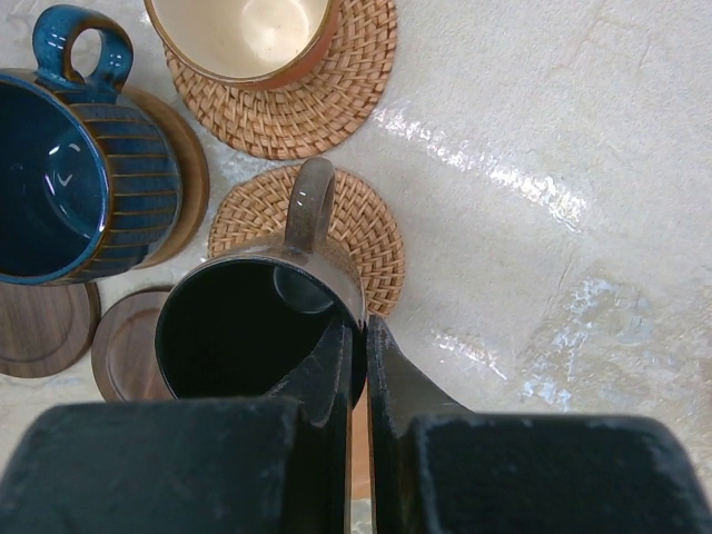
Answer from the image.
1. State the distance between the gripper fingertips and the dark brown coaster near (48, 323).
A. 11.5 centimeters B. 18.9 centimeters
B.
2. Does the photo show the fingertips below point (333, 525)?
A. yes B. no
B.
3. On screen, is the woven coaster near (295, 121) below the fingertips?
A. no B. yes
A.
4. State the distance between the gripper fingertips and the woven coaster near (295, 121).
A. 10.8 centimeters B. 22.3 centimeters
A.
